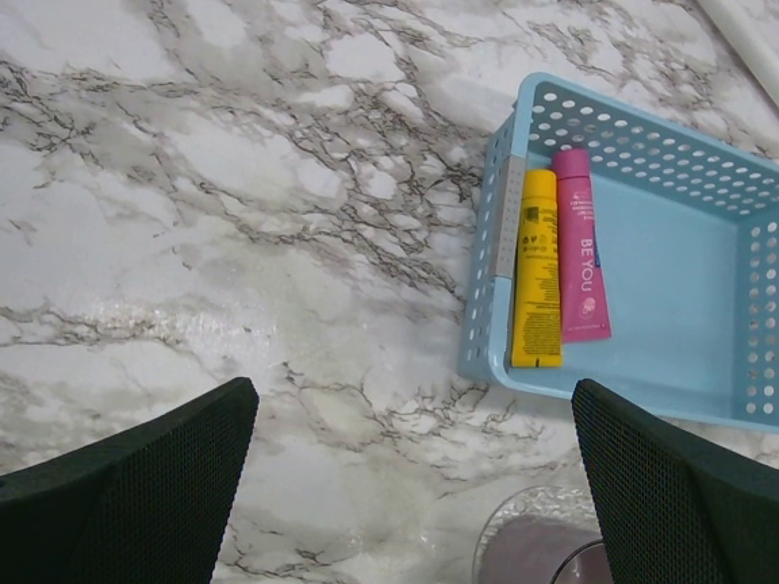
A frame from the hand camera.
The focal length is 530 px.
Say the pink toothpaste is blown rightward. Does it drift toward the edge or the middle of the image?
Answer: The edge.
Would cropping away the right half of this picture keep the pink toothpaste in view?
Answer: No.
